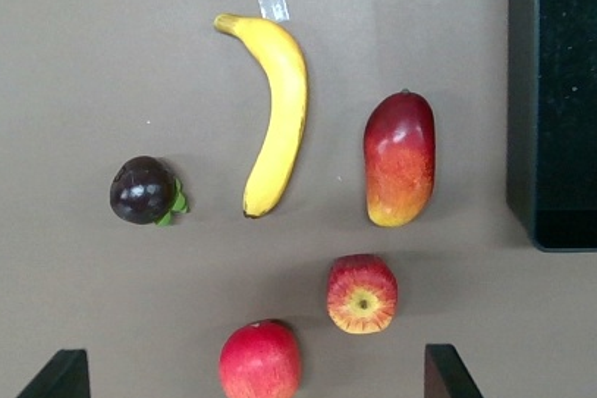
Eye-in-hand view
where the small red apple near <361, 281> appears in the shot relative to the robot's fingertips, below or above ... above
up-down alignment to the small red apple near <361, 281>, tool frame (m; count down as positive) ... 0.085
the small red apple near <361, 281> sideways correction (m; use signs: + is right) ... 0.066
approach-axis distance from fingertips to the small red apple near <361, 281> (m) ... 0.324
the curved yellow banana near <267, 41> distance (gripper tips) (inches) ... 14.7
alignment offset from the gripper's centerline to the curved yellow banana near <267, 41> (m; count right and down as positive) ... [-0.016, -0.123]
